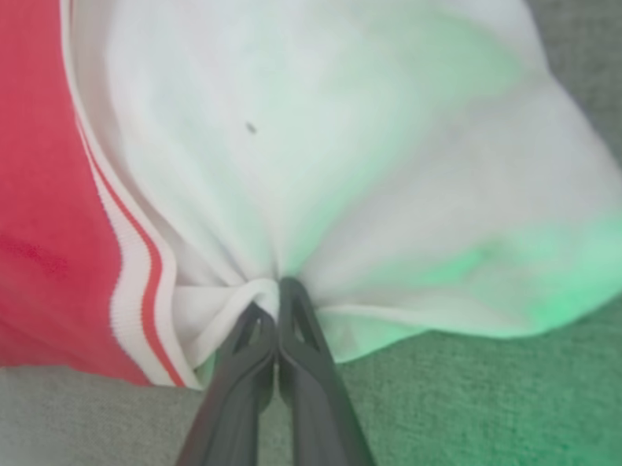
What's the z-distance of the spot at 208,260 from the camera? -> Around 9.2 cm.
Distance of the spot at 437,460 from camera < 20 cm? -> Yes.
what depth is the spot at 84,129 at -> Around 9.5 cm.
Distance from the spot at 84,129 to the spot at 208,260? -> Around 4.8 cm.
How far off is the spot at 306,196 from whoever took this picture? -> Around 8.4 cm.
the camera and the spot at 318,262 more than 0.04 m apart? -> Yes.
